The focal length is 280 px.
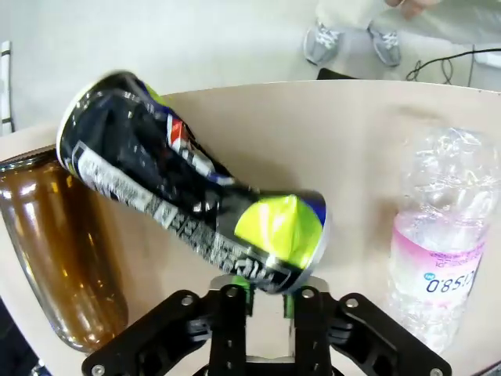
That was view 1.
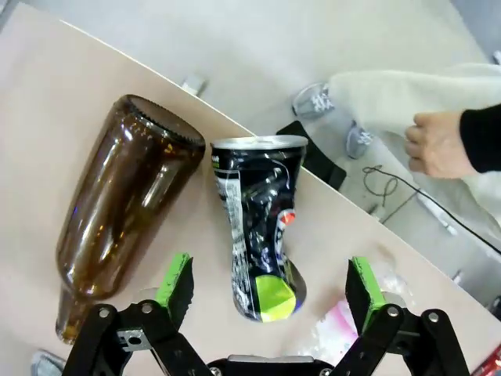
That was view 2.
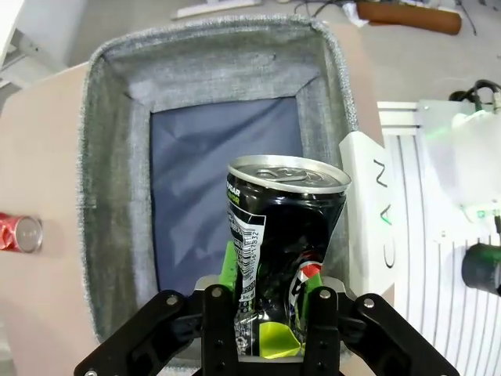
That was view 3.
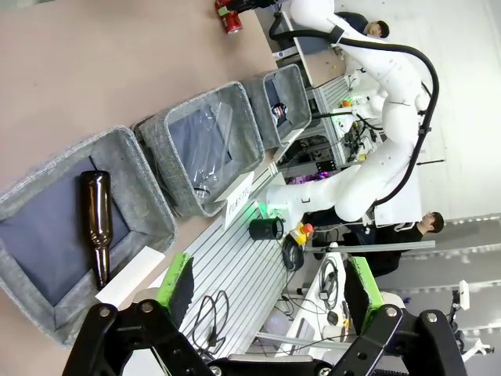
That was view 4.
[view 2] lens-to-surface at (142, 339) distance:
9 centimeters
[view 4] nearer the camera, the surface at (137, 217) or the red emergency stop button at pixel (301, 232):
the surface at (137, 217)
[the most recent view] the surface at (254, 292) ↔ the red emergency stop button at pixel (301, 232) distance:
33 centimeters
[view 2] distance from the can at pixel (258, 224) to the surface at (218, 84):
92 centimeters
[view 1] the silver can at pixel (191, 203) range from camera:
10 centimeters
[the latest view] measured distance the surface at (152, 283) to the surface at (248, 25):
90 centimeters
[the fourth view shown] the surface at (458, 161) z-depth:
310 centimeters
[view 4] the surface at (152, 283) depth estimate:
54 centimeters
